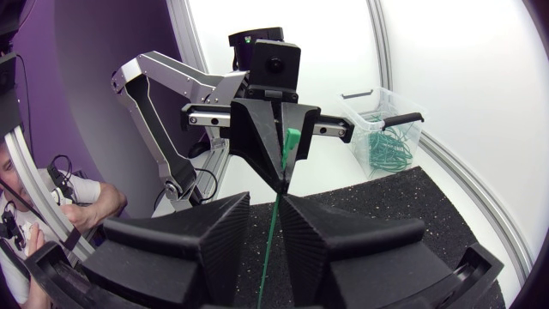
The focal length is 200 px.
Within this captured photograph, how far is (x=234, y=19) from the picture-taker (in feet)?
2.009

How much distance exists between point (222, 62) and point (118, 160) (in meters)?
1.223

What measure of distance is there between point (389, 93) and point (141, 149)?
1.796 m

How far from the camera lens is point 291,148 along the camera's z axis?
9.8 cm

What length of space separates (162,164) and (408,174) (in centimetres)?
60.9

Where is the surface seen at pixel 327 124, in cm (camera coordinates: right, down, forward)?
(5.8, -1.9, 17.8)

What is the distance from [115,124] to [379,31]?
1800 mm

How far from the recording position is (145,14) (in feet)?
4.532

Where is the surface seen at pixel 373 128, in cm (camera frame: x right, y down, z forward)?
(21.9, -3.3, 35.4)

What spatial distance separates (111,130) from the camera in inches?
46.19

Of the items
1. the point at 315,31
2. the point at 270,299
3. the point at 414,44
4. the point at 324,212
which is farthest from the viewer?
the point at 315,31

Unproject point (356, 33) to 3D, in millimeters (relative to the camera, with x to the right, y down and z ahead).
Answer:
(352, -436, 613)

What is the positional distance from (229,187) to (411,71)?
0.728 metres

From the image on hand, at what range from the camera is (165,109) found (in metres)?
1.903

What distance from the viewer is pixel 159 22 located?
1.652 meters

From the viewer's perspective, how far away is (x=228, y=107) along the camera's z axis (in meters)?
0.172

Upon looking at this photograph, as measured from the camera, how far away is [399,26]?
462 mm

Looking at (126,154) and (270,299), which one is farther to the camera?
(126,154)

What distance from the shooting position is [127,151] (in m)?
1.327

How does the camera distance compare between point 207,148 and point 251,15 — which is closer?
point 251,15

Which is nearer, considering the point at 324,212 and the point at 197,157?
the point at 324,212

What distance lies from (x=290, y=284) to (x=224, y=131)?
277mm

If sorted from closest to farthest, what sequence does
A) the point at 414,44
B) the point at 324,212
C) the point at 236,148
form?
the point at 324,212
the point at 236,148
the point at 414,44
